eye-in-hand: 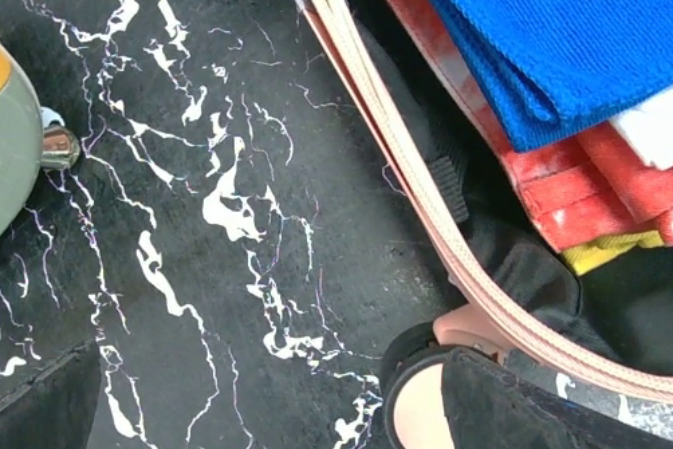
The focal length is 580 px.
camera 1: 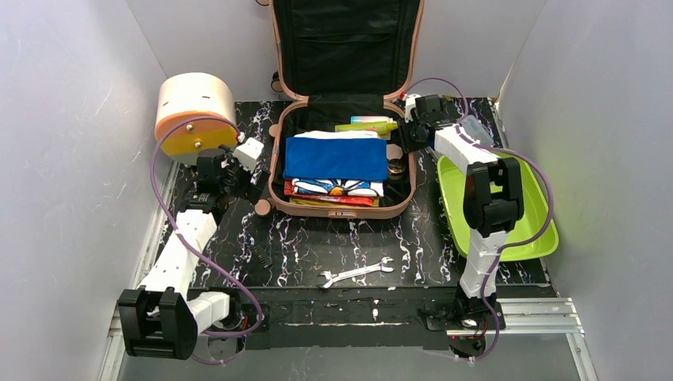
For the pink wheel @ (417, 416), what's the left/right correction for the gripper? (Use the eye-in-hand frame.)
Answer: Right: 5.8 cm
